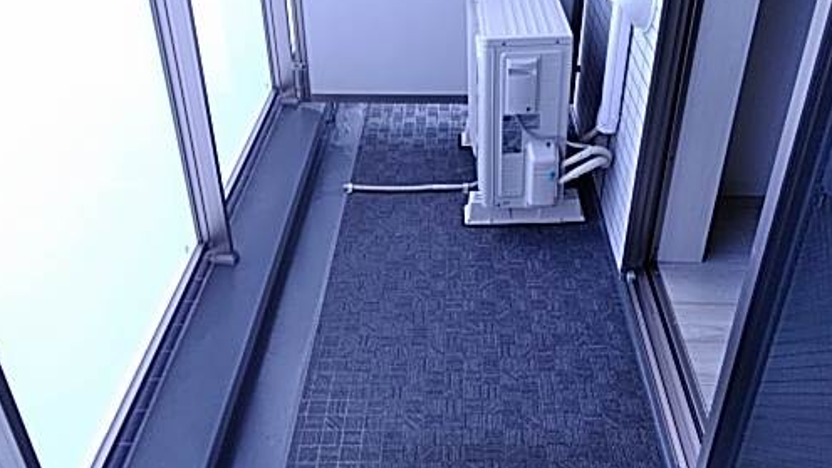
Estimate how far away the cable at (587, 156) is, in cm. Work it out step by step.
Edges: (565, 158), (612, 158)
Real size: about 14.3 cm
Size in the image = 612 - 565 = 47 px
Focal length: about 840 px
Depth = focal length * real size / size in the image = 840 * 14.3 / 47 = 255.6 cm
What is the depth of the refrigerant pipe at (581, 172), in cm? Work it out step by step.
Edges: (559, 180), (609, 160)
Real size: about 16.9 cm
Size in the image = sqrt((609 - 559)^2 + (180 - 160)^2) = 54 px
Depth = focal length * real size / size in the image = 840 * 16.9 / 54 = 262.9 cm
